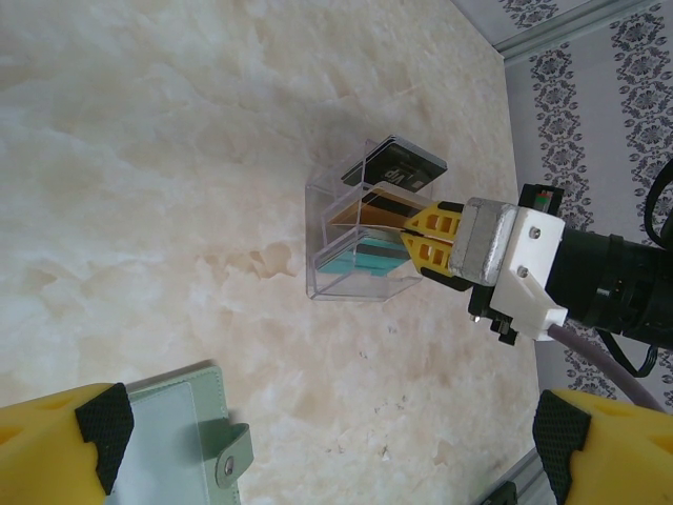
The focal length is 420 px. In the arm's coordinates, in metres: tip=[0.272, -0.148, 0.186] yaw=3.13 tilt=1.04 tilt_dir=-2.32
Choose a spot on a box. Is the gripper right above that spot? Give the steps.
Box: pixel (327, 280)
Spot straight below the gripper: (72, 375)
Gap right in the picture ≈ 0.182 m
Gap up in the picture ≈ 0.072 m
Picture right, in the arm's axes = (cos(yaw), sin(yaw)) = (cos(3.13), sin(3.13)) = (-1.000, 0.012)
Picture up, in the arm's axes = (-sin(yaw), cos(yaw)) = (-0.012, -1.000)
Move = gap right * picture right + gap up * picture up = 0.182 * (-1.000, 0.012) + 0.072 * (-0.012, -1.000) = (-0.183, -0.070) m
Goal = tip + move = (0.272, -0.148) + (-0.183, -0.070) = (0.089, -0.218) m
Length of the move = sqrt((-0.183)^2 + (-0.070)^2) = 0.196 m
Lined up (within 0.02 m)? 0.196 >= 0.02, so no
